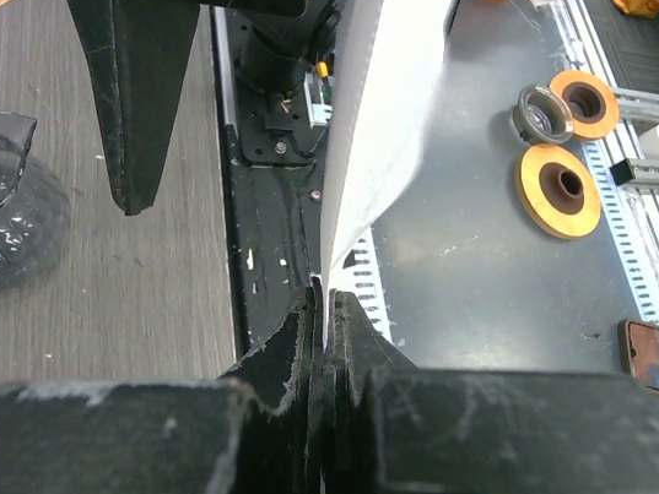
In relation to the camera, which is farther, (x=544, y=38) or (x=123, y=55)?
(x=544, y=38)

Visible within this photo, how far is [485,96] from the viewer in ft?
1.918

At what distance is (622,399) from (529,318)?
0.501 m

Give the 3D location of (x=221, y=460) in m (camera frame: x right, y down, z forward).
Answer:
(-0.007, 0.014, 0.032)

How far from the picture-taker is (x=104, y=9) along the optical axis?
108 mm

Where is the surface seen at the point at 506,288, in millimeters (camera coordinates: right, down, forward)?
(183, 43, 495)

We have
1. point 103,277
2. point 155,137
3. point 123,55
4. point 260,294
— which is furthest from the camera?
point 260,294

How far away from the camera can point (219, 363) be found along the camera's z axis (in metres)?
0.370

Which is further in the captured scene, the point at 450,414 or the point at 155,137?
the point at 155,137

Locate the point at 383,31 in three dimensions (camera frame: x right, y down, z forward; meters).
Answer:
(0.012, -0.047, 0.103)

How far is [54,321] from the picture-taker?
33.8 centimetres

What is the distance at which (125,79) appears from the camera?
4.55 inches

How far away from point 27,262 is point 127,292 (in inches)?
2.74

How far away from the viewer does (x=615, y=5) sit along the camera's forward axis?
2.502m

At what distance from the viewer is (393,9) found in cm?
10.2

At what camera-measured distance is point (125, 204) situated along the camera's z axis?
0.129 metres

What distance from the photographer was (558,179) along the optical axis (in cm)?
55.0

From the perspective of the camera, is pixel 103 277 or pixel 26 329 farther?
pixel 103 277

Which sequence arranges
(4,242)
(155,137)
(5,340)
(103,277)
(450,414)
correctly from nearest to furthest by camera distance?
(450,414) < (155,137) < (4,242) < (5,340) < (103,277)

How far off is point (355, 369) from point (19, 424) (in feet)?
0.178

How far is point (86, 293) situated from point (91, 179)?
0.304 ft

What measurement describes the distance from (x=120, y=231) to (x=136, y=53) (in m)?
0.284

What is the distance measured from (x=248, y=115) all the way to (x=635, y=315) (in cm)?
49.0
